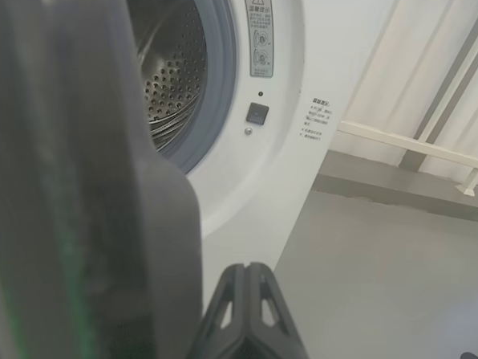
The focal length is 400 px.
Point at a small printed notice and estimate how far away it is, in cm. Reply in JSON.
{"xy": [317, 117], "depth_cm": 43.6}
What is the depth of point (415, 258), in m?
1.19
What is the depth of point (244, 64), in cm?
39.9
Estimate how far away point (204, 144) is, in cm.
44.3
